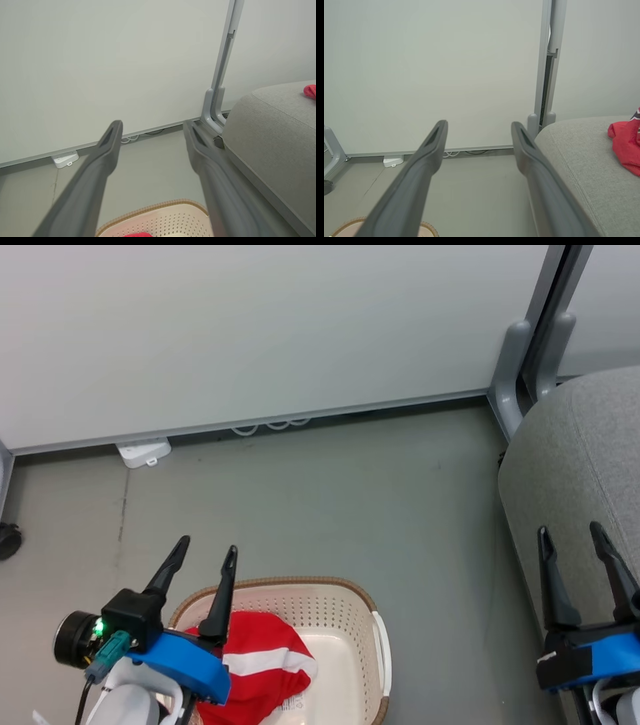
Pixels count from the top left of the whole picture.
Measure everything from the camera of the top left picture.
Is the separation between the spot at pixel [255, 63] and the camera under 140 centimetres?
yep

Can you tell how far the spot at pixel [164, 81] is from the camera? In cm, please.
66.2 centimetres

How do the spot at pixel [174, 89] and the spot at pixel [210, 170] compare, which is closer to the camera?
the spot at pixel [210, 170]

From the camera, how far is the spot at pixel [313, 66]? In cm, please.
103.7 centimetres

Out of the spot at pixel [70, 96] and the spot at pixel [136, 135], which is closer in?
the spot at pixel [70, 96]

